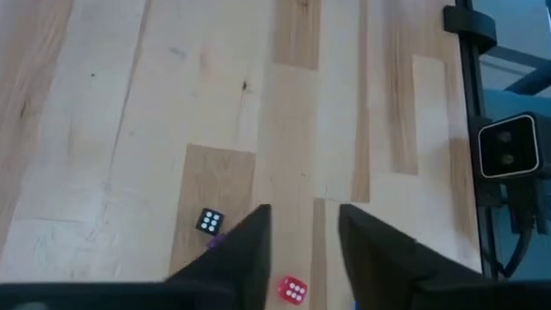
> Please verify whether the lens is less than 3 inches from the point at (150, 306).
yes
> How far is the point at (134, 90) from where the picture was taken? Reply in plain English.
From the lens, the point at (134, 90) is about 8.2 inches away.
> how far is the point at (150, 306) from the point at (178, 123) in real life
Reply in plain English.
The vector from the point at (178, 123) to the point at (150, 306) has a length of 7.3 inches.
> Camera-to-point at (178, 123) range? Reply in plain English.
Looking through the camera, the point at (178, 123) is about 8.2 inches away.
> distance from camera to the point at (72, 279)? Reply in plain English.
Looking through the camera, the point at (72, 279) is about 6.8 inches away.
